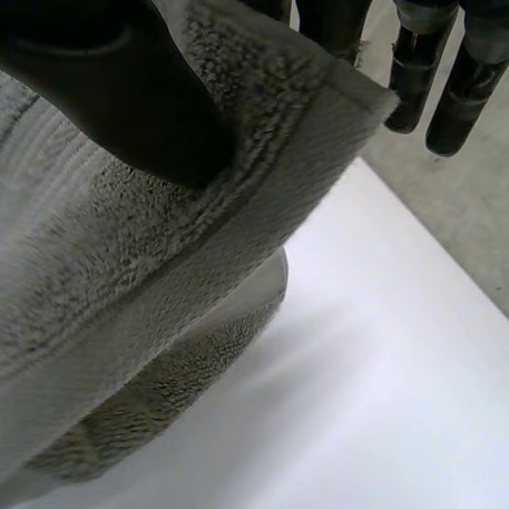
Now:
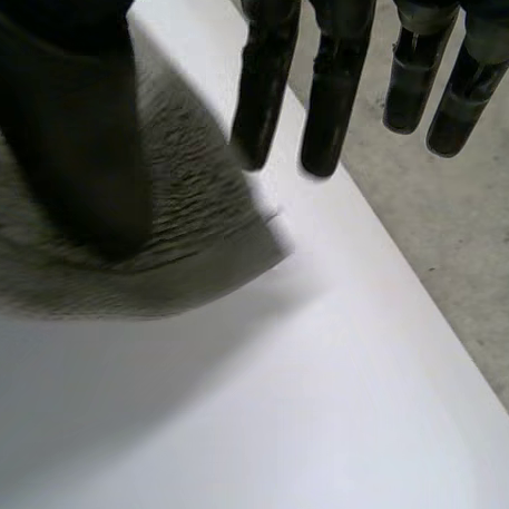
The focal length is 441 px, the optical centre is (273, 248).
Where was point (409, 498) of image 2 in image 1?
[473, 463]
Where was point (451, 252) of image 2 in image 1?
out of view
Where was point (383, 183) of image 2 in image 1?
[446, 222]
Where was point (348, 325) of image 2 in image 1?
[420, 347]
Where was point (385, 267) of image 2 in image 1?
[454, 295]
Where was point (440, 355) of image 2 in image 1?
out of view
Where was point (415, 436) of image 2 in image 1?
[480, 423]
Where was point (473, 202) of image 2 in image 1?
out of view
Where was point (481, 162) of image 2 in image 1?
out of view
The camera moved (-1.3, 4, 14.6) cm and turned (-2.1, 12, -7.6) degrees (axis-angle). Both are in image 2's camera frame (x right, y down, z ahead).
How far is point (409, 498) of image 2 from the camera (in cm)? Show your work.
Same point in image 1: (473, 463)
Lens distortion: small
Corrected for the turn = (473, 463) rotated by (2.1, -12, 7.6) degrees = (342, 448)
Disparity in x = 342 - 409 = -67 px
Pixels from centre = 342 - 273 = 69 px
Depth = (focal length * move right - pixels from centre * move ahead) / disparity = (441 * (-1.3) - 69 * 14.6) / (-67) = (-573.3 - 1007.4) / (-67) = -1580.7 / (-67) = 23.6 cm
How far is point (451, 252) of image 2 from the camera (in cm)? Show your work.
Same point in image 1: out of view, so can't triangulate
Depth by eye ~ 49.1 cm
